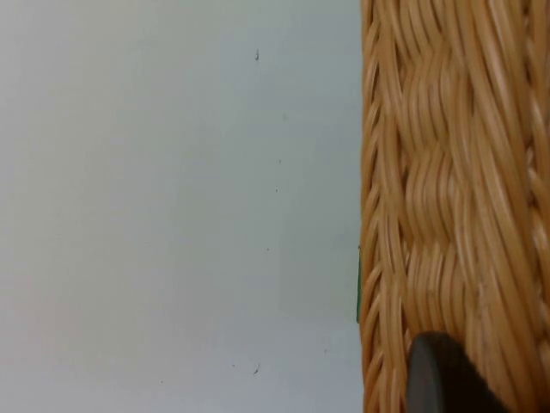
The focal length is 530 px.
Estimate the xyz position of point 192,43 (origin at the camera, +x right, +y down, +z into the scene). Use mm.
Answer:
(-48, -96, 296)

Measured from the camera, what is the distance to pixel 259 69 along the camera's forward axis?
0.317 metres

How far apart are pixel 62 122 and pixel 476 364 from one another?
22.5 centimetres

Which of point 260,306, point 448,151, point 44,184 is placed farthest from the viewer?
point 260,306

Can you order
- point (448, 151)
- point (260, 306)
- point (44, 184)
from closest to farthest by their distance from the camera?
point (448, 151) < point (44, 184) < point (260, 306)

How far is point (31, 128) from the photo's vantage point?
0.250 meters

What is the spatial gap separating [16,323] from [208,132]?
0.136 metres

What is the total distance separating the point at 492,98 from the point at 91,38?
0.739 ft

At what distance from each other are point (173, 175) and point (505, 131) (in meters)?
0.210

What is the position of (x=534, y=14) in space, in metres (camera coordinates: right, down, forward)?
(0.047, -0.037, 0.099)

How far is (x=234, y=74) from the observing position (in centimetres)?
30.8

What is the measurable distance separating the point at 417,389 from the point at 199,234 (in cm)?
19.2

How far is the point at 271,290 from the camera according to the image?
0.309 meters

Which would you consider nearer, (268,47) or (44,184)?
(44,184)

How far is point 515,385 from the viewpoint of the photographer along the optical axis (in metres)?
0.095

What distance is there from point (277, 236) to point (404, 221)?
194mm

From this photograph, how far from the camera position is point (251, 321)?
30.1 centimetres

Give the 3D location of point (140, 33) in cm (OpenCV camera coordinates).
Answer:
(-7.3, -9.7, 28.1)

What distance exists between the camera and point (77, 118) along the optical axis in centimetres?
26.1

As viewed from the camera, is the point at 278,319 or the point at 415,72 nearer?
the point at 415,72

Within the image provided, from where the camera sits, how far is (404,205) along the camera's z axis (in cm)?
12.3

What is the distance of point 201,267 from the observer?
0.288 metres

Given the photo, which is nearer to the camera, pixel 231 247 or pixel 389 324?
pixel 389 324
